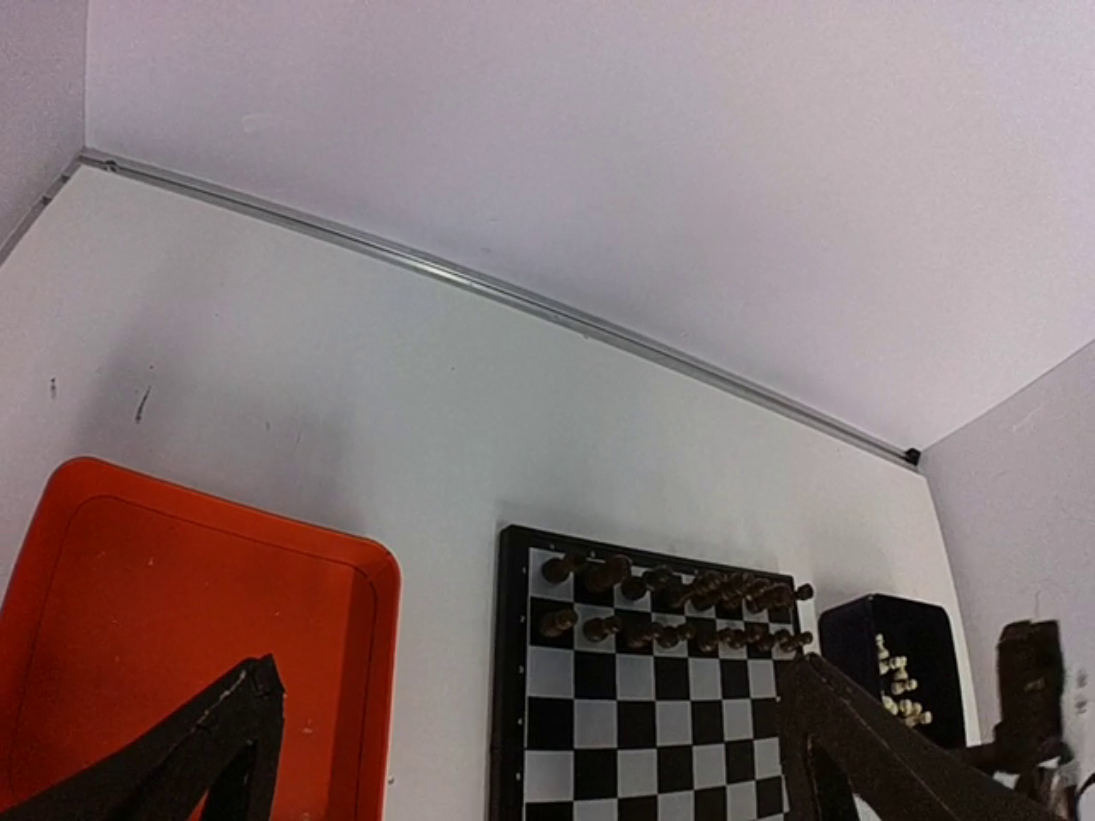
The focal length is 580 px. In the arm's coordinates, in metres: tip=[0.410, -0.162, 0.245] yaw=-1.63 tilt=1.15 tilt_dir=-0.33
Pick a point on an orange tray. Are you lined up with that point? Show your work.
Orange tray: at (149, 582)
Spot straight below the gripper: (307, 727)
Error right in the image ≈ -0.098 m
Error up in the image ≈ 0.059 m
Image right, in the arm's axes = (cos(yaw), sin(yaw)) = (cos(-1.63), sin(-1.63)) = (-0.059, -0.998)
Image up, in the arm's axes = (-sin(yaw), cos(yaw)) = (0.998, -0.059)
Move = error right × image right + error up × image up = -0.098 × (-0.059, -0.998) + 0.059 × (0.998, -0.059) = (0.065, 0.094) m
Target = tip + move = (0.410, -0.162) + (0.065, 0.094) = (0.475, -0.068) m
Distance to move = √(0.065² + 0.094²) = 0.114 m
Lined up (within 0.02 m)? 0.114 ≥ 0.02, so no
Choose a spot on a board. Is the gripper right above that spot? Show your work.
Board: at (609, 731)
Spot straight below the gripper: (307, 727)
Error right in the image ≈ 0.179 m
Error up in the image ≈ 0.010 m
Image right, in the arm's axes = (cos(yaw), sin(yaw)) = (cos(-1.63), sin(-1.63)) = (-0.059, -0.998)
Image up, in the arm's axes = (-sin(yaw), cos(yaw)) = (0.998, -0.059)
Move = error right × image right + error up × image up = 0.179 × (-0.059, -0.998) + 0.010 × (0.998, -0.059) = (-0.001, -0.179) m
Target = tip + move = (0.410, -0.162) + (-0.001, -0.179) = (0.409, -0.341) m
Distance to move = √((-0.001)² + (-0.179)²) = 0.179 m
Lined up (within 0.02 m)? 0.179 ≥ 0.02, so no
